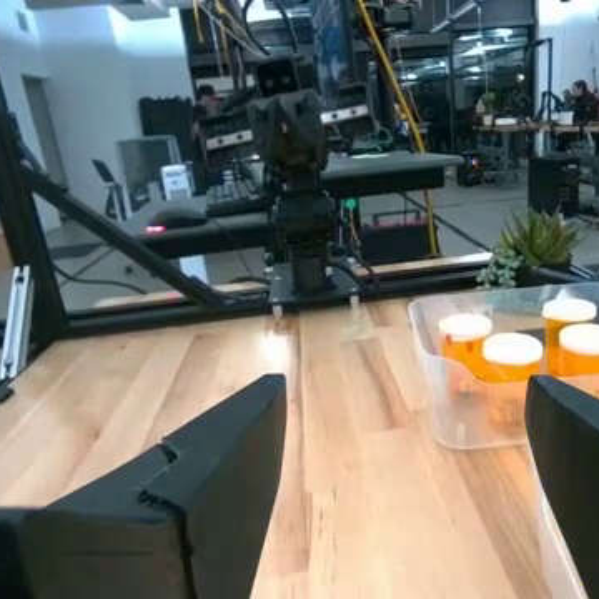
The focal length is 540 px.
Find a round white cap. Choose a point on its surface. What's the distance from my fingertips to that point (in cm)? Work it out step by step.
Where the fingertips would meet: pixel (418, 396), depth ≈ 10.9 cm
Round white cap: pixel (468, 326), depth ≈ 46.5 cm
Ahead = object depth - fingertip depth = 46.5 - 10.9 = 35.6 cm
Right of the fingertips ≈ 7.8 cm
Down from the fingertips ≈ 0.1 cm
Distance = sqrt(ahead^2 + right^2 + down^2) = sqrt(35.6^2 + 7.8^2 + 0.1^2) = 36.4 cm
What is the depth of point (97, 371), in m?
0.622
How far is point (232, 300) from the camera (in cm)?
76.0
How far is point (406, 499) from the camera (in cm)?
36.7
